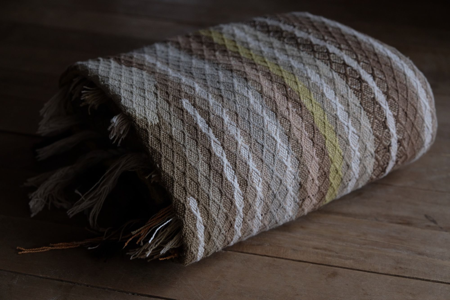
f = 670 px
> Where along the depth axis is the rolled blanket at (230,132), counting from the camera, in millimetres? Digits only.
614
